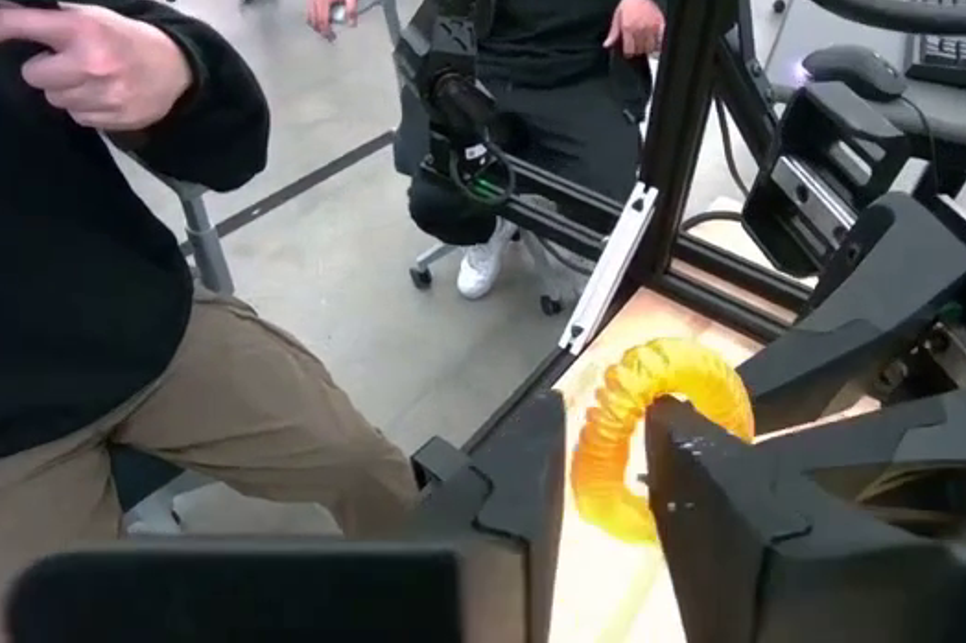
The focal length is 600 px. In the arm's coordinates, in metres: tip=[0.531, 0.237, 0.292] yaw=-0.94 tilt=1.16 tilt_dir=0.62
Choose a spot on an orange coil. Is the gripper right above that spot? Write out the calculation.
Orange coil: pixel (670, 365)
Where the gripper would land: (605, 428)
Gap right in the image ≈ 0.011 m
Gap up in the image ≈ 0.009 m
Image right, in the arm's axes = (cos(yaw), sin(yaw)) = (cos(-0.94), sin(-0.94)) = (0.590, -0.808)
Image up, in the arm's axes = (-sin(yaw), cos(yaw)) = (0.808, 0.590)
Move = gap right × image right + gap up × image up = 0.011 × (0.590, -0.808) + 0.009 × (0.808, 0.590) = (0.014, -0.004) m
New position = tip + move = (0.531, 0.237) + (0.014, -0.004) = (0.545, 0.233) m
Length of the move = √(0.014² + (-0.004)²) = 0.015 m
Lined up (within 0.02 m)? 0.015 < 0.02, so yes
